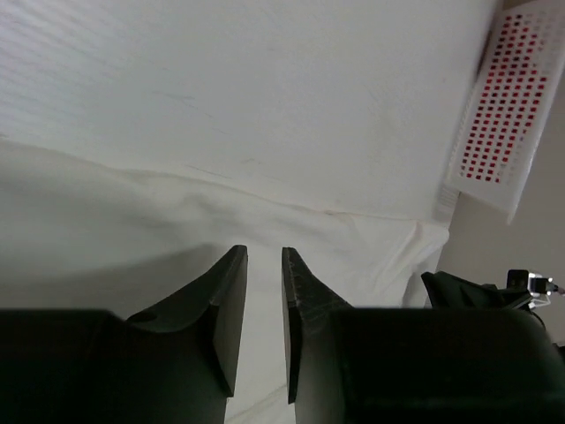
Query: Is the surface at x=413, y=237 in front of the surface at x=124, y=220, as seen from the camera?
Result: No.
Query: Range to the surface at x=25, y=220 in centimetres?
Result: Approx. 10.0 cm.
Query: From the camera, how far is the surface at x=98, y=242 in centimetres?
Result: Approx. 11.9 cm.
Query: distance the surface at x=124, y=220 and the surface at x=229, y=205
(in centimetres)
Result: Approx. 5.5 cm.
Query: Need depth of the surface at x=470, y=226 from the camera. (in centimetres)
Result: Approx. 72.4 cm.
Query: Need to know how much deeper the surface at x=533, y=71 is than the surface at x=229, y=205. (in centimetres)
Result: Approx. 31.2 cm.
